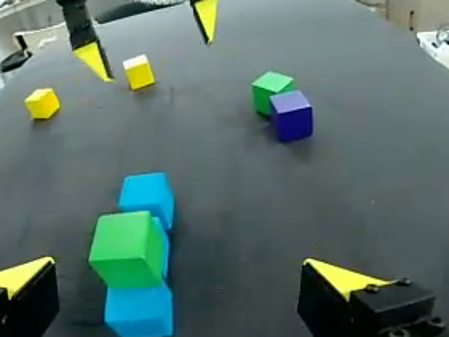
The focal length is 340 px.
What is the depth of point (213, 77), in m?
0.403
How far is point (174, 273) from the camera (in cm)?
20.7
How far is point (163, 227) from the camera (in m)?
0.230
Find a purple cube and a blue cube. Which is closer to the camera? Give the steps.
Purple cube: at (291, 109), depth ≈ 26.3 cm
Blue cube: at (146, 190), depth ≈ 23.3 cm
Compare the depths: 23.3 < 26.3
Answer: blue cube
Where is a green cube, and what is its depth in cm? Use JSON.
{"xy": [127, 249], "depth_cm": 16.0}
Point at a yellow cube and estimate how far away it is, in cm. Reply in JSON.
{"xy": [42, 103], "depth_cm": 41.6}
